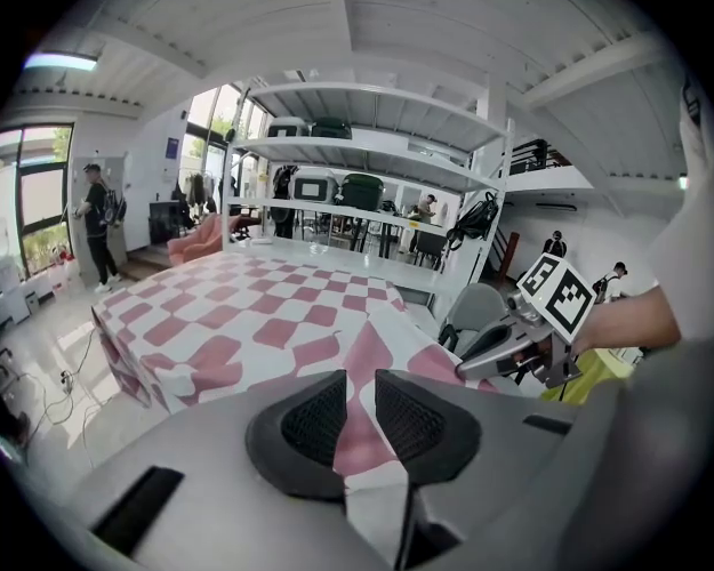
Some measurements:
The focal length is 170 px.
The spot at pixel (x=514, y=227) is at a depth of 384 centimeters.
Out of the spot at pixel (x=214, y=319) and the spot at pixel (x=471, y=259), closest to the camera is the spot at pixel (x=214, y=319).
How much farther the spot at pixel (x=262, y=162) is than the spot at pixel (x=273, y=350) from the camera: 468 centimeters.
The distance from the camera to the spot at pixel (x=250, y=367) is 22 centimeters.
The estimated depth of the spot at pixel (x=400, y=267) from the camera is 156 centimeters.
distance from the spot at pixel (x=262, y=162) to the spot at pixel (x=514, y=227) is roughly 853 centimeters
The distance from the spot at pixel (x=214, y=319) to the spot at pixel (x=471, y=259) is 158 centimeters.
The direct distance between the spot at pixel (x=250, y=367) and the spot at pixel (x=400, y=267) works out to 148 centimeters.
